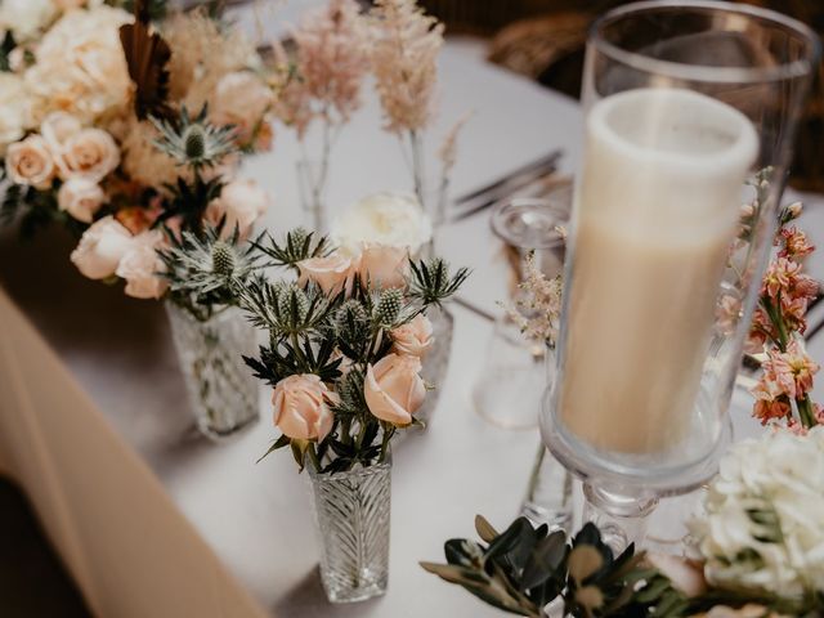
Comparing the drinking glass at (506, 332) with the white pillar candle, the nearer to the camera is the white pillar candle.
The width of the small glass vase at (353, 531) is 4.3 cm.
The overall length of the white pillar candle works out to 17.6 cm.
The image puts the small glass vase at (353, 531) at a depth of 78.9 cm.
